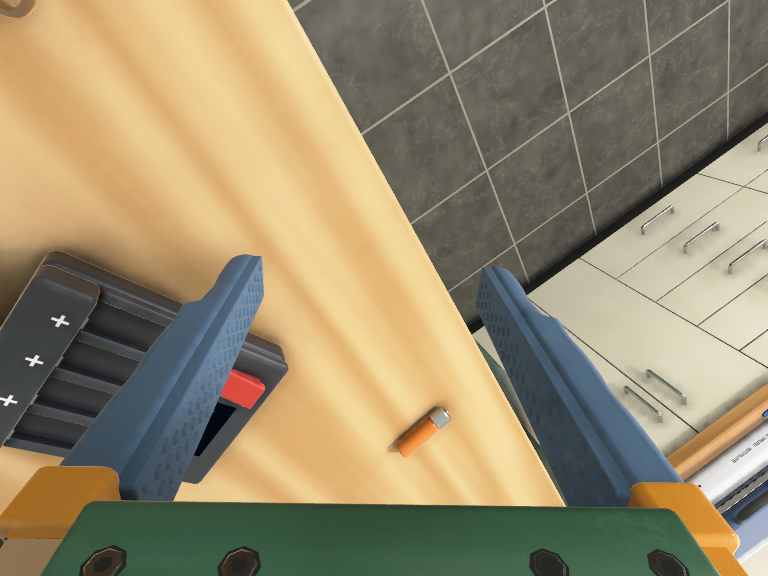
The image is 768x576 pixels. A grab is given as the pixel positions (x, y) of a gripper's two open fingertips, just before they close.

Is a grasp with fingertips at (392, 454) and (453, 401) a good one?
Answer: Yes

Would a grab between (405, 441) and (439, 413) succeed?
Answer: No

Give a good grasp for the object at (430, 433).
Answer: [[403, 417], [439, 433]]

